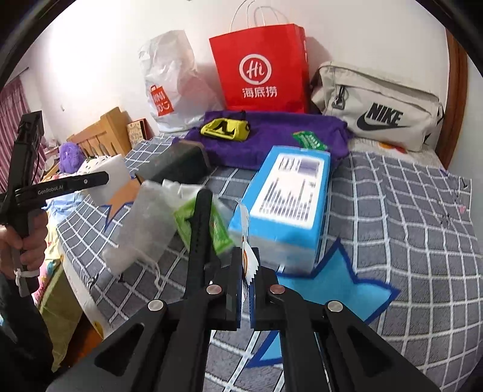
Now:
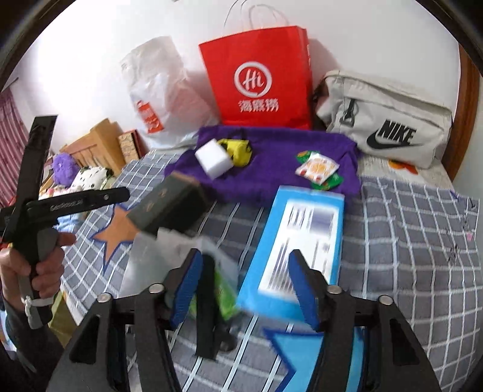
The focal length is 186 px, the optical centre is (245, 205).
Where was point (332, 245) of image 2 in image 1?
[318, 184]
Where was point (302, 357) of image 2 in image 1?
hidden
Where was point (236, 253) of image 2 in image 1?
[233, 203]
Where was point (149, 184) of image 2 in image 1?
hidden
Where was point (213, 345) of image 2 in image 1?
[204, 283]
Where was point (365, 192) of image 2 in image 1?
[354, 162]
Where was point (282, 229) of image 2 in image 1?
[273, 172]
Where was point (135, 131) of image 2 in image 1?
[144, 120]
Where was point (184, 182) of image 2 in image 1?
[190, 145]
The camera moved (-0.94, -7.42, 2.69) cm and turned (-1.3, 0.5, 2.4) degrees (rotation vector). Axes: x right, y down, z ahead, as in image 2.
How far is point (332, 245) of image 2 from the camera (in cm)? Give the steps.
In image 1: (318, 184)
Lens distortion: too large to triangulate
Depth ≈ 17.3 cm
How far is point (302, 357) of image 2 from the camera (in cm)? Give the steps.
In image 1: hidden, so can't triangulate
Depth ≈ 14.4 cm
